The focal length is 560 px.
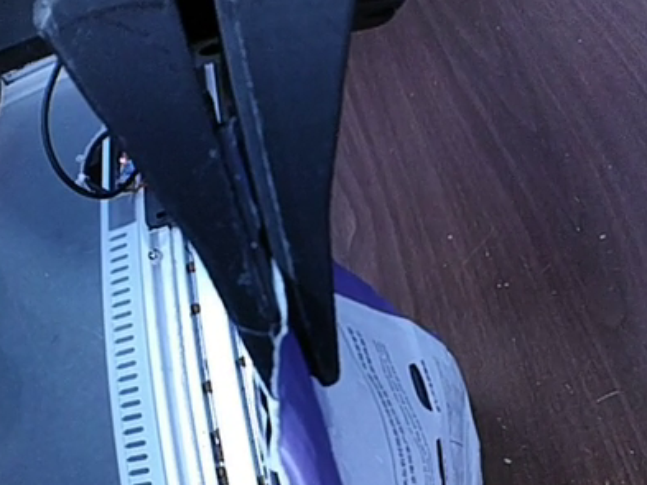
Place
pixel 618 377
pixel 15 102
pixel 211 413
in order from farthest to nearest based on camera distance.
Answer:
pixel 15 102 → pixel 211 413 → pixel 618 377

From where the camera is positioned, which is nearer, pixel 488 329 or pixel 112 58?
pixel 112 58

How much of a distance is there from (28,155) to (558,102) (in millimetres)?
551

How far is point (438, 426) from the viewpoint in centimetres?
18.3

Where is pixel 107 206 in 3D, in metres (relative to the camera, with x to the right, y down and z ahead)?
(-0.204, -0.037, 0.505)

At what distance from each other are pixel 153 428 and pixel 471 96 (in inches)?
15.67

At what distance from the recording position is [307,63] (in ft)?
0.259

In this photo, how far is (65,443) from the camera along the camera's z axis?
405 mm

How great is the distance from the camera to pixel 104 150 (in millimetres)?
539

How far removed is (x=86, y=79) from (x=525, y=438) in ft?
1.204

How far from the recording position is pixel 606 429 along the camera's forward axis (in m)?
0.345

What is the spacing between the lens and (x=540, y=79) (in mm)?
494

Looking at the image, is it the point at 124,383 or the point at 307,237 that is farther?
the point at 124,383

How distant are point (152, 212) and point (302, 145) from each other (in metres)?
0.433

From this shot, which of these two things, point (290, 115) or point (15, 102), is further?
point (15, 102)

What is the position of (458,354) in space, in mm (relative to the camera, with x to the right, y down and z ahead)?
(97, 80, 390)

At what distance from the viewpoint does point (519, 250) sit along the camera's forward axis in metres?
0.419

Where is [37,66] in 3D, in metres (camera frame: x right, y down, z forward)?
(-0.361, -0.228, 0.623)

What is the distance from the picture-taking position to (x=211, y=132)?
7.9 cm

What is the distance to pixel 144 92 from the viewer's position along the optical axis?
0.075 meters

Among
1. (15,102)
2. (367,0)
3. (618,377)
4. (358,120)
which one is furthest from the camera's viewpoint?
(15,102)

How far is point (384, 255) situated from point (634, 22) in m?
0.396

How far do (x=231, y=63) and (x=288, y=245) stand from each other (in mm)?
29
